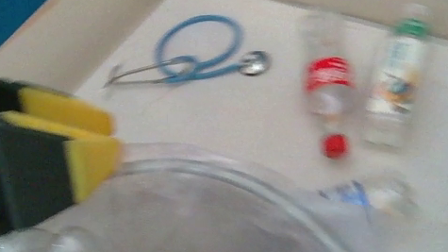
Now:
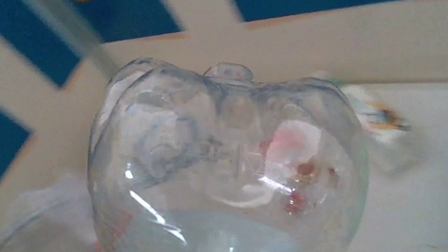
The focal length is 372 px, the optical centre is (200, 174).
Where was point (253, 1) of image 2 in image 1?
out of view
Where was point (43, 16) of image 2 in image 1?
out of view
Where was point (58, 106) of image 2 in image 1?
out of view
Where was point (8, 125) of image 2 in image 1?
out of view
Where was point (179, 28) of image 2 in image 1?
out of view
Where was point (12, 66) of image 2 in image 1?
out of view
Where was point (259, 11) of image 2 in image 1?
out of view
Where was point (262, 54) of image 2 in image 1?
out of view
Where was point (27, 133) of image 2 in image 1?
out of view
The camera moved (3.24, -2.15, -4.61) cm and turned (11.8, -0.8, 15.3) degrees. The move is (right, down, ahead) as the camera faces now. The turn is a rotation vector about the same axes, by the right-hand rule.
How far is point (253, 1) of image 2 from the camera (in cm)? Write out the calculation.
Same point in image 1: out of view, so can't triangulate
Depth ≈ 56.0 cm
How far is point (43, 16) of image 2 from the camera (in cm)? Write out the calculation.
Same point in image 1: out of view, so can't triangulate
Depth ≈ 76.4 cm
